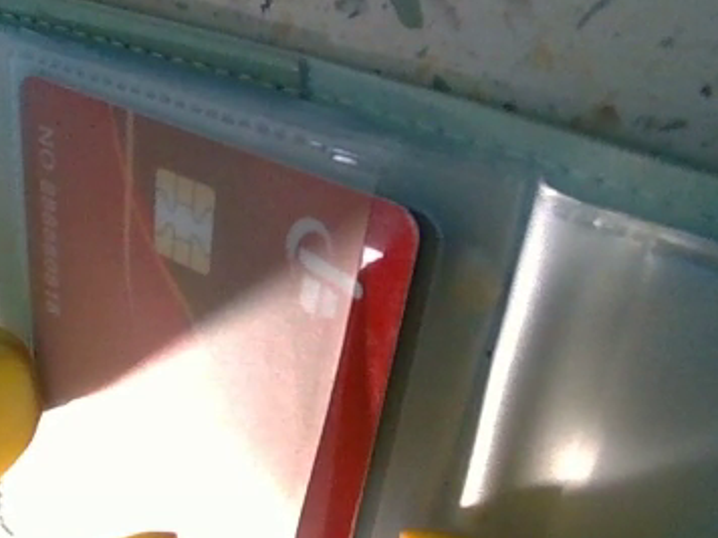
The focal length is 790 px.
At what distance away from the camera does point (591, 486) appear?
0.08m

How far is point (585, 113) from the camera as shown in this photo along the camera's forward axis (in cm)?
7.1

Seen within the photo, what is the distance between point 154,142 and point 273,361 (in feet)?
0.09

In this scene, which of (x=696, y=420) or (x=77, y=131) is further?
(x=77, y=131)

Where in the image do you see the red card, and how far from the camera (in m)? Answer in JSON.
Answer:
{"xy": [174, 311], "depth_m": 0.096}

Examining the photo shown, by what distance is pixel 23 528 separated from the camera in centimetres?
14.3

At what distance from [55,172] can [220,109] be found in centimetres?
2.9

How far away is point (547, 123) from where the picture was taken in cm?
7.3

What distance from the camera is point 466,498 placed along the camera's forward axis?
0.280ft

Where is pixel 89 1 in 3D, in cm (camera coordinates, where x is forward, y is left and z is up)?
(9.6, 3.4, 3.4)

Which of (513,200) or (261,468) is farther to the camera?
(261,468)

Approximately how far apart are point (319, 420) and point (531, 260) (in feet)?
0.10

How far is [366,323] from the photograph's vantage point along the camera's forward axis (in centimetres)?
8.1

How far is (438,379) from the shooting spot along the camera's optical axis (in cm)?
8.2

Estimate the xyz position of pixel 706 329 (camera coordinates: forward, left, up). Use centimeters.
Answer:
(6.9, -2.9, -0.5)

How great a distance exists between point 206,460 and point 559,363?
0.164 ft

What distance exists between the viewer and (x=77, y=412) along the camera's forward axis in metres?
0.12
